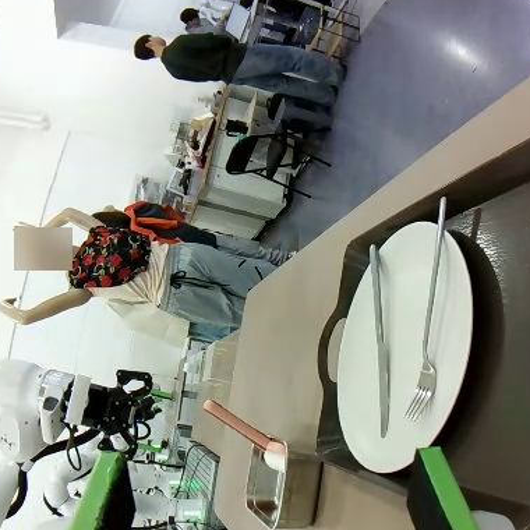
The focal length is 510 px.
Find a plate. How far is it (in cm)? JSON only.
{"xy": [406, 255], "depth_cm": 52.4}
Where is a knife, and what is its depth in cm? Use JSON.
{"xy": [374, 255], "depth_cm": 57.6}
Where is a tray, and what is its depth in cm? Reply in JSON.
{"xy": [513, 226], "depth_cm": 38.6}
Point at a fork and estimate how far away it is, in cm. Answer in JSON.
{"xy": [424, 391], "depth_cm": 45.2}
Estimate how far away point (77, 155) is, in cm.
405.8
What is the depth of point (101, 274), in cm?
183.0
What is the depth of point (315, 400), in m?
0.749
